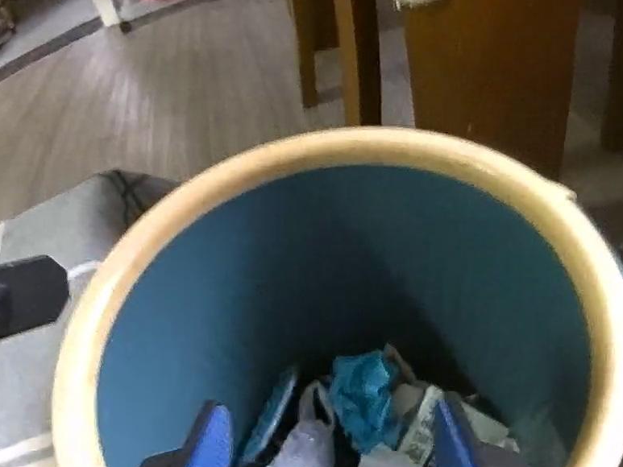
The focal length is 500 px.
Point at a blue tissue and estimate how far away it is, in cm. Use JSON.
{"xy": [361, 378], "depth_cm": 32.8}
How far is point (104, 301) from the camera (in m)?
0.237
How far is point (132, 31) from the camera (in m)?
1.310
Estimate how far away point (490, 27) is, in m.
0.259
